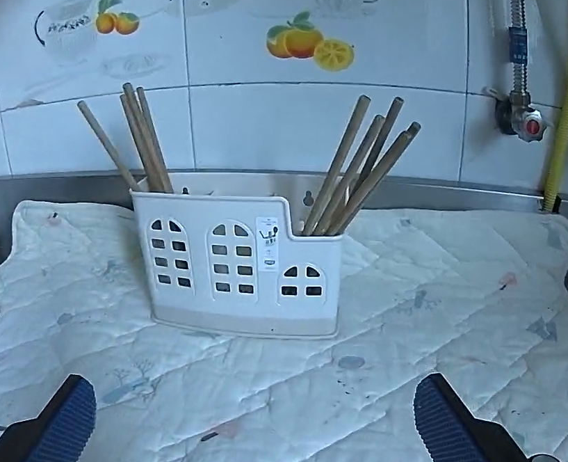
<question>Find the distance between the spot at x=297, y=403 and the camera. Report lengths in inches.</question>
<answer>roughly 12.9 inches</answer>
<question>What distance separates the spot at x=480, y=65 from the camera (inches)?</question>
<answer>roughly 17.2 inches</answer>
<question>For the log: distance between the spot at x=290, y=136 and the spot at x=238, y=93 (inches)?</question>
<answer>roughly 3.2 inches</answer>
